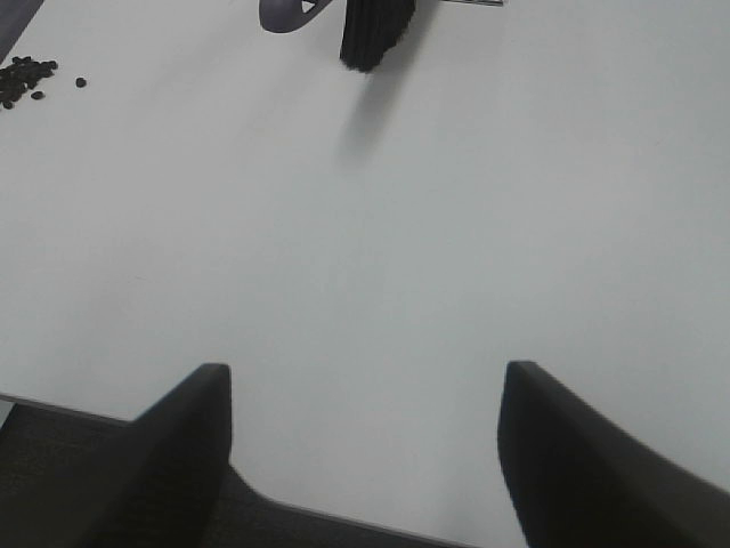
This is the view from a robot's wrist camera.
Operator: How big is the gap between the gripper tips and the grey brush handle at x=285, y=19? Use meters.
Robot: 0.308
